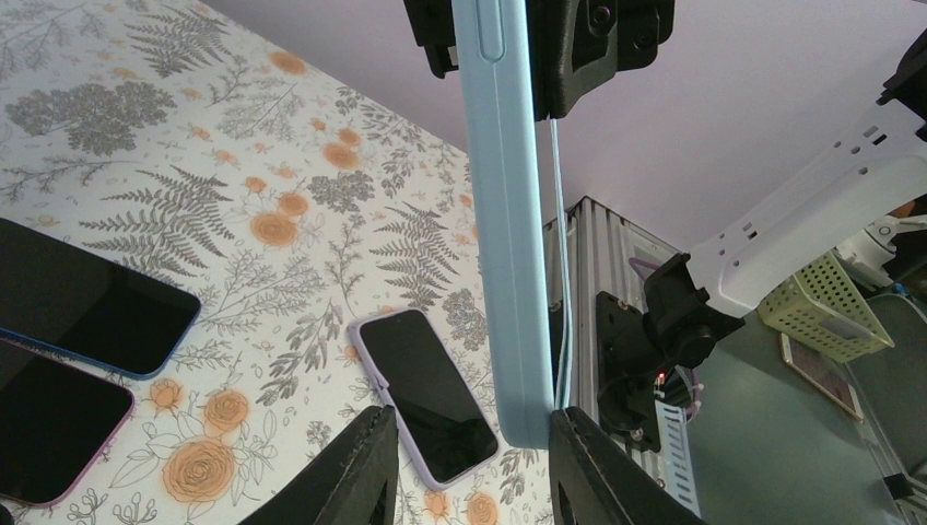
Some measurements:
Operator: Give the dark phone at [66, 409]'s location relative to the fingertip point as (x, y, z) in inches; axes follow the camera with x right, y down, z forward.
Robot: (-9.3, 2.1, 7.0)
